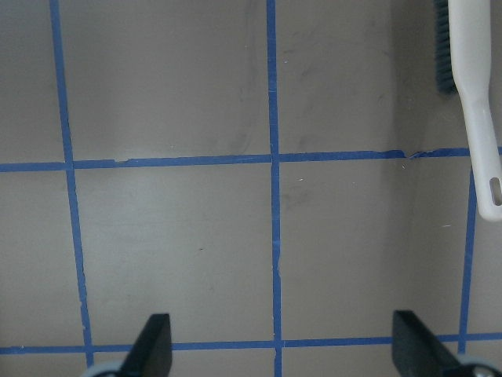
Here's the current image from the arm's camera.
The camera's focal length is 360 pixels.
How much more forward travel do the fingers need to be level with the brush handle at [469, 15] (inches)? 8 inches
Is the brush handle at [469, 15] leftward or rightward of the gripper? Right
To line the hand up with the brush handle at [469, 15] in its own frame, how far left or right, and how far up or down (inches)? Right 8 inches; up 8 inches
